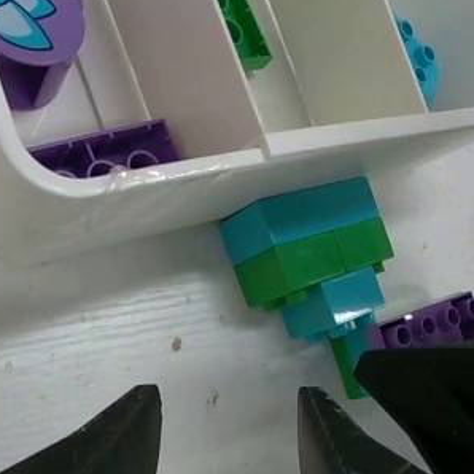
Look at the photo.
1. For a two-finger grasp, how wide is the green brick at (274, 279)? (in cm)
2.2 cm or so.
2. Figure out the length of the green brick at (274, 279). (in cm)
Somewhere around 4.3 cm.
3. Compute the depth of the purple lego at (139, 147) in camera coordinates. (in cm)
I'd estimate 23.1 cm.
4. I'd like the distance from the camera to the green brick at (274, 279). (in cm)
Looks like 24.8 cm.
